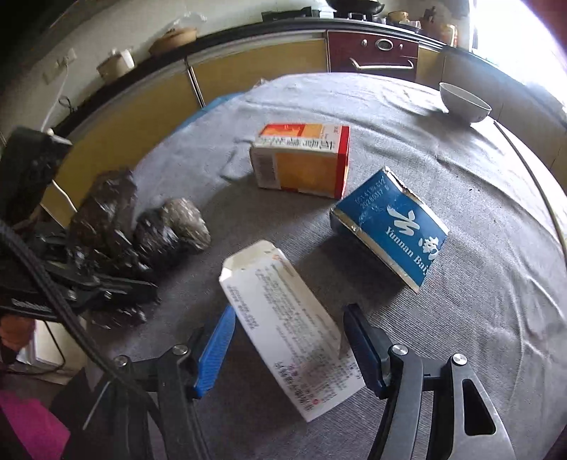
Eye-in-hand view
(1) Between pixel x=312, y=195 and pixel x=214, y=337, how far is it (centimetres)? A rough figure will do.
Solution: ~15 centimetres.
(2) How far away from the viewer does pixel x=313, y=64 sit (centimetres)? A rough figure will do.
Solution: ~49 centimetres.
(3) What's the z-distance of pixel x=168, y=270 from the camera (centimetres)? A rough figure will do.
Solution: ~17 centimetres.
